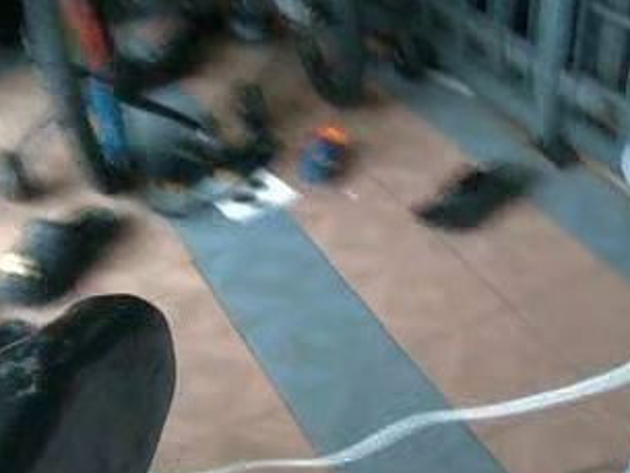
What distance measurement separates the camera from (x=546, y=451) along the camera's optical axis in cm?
102.0

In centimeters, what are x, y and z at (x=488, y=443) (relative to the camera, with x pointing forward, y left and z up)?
(103.9, -22.0, -26.2)

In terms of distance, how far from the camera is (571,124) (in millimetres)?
1487

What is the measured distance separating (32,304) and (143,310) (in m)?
1.298

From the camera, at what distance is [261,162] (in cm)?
155.1

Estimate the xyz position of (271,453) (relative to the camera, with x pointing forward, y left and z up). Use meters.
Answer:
(1.062, 0.054, -0.276)

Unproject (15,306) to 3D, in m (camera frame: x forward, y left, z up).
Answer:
(1.321, 0.455, -0.109)

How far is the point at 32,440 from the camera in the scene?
6.8cm

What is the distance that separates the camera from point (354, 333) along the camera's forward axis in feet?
3.963

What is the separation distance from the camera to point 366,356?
3.840 feet

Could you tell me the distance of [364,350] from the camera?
1.181 meters

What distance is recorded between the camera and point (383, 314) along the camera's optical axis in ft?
4.043

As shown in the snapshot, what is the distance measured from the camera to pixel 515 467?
1.008 metres

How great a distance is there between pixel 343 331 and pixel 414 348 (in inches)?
4.19
